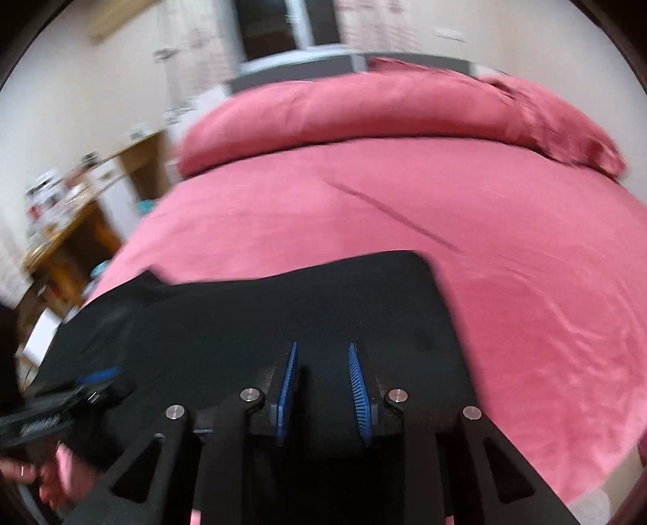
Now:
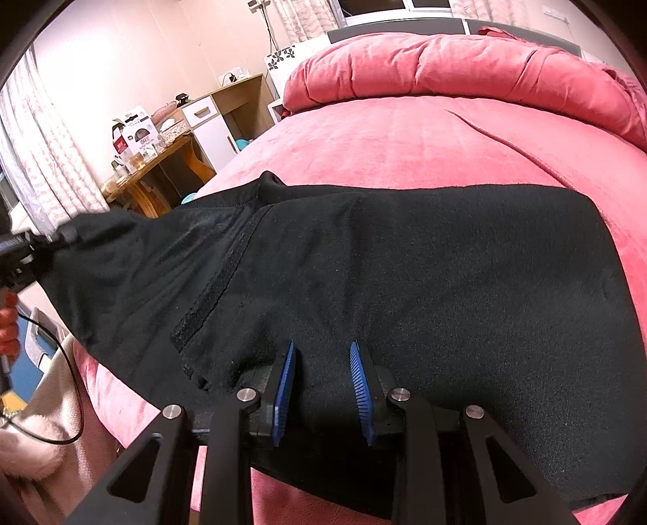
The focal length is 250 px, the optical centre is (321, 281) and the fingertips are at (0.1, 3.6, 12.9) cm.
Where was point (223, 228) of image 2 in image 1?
[121, 327]
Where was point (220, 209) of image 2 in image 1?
[117, 308]
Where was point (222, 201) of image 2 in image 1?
[117, 299]
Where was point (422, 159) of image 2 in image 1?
[276, 233]
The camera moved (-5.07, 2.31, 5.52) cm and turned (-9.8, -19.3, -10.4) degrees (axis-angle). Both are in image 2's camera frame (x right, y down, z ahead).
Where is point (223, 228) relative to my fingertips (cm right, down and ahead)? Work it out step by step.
Match in image 1: (121, 327)
Lens distortion: too large to triangulate
Depth by eye ≈ 22.2 cm
Right of the camera ≈ -9.3 cm
Down from the camera ≈ -5.1 cm
From the fingertips = (right, down, depth) - fingertips = (-9.3, -5.1, 22.2) - (0.1, 3.6, 12.9) = (-9.4, -8.7, 9.3) cm
Between the fingers? no
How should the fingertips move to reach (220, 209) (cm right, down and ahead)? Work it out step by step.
Match in image 1: (117, 308)
Lens distortion: too large to triangulate
Depth by eye ≈ 24.6 cm
Right of the camera ≈ -10.8 cm
Down from the camera ≈ -7.8 cm
From the fingertips = (right, down, depth) - fingertips = (-10.8, -7.8, 24.6) - (0.1, 3.6, 12.9) = (-10.9, -11.4, 11.7) cm
Between the fingers? no
